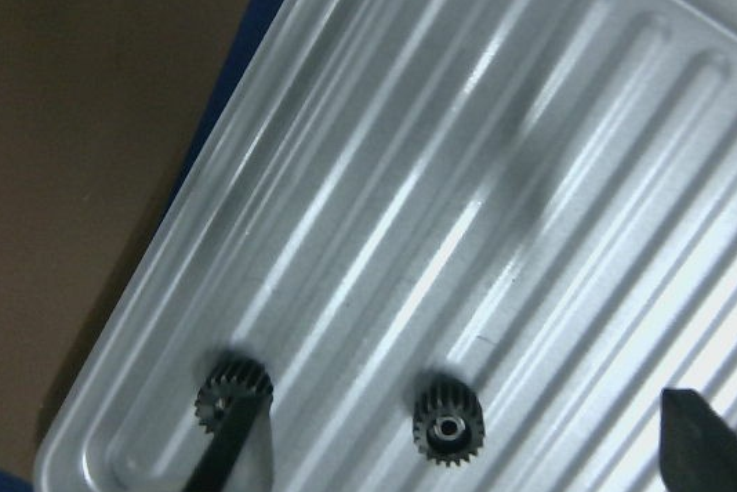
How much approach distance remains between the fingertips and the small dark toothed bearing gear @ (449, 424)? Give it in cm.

3.4cm

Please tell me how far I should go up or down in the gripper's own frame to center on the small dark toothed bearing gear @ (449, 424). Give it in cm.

down by 2.3cm

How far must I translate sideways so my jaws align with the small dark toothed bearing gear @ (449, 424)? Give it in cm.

left by 0.1cm

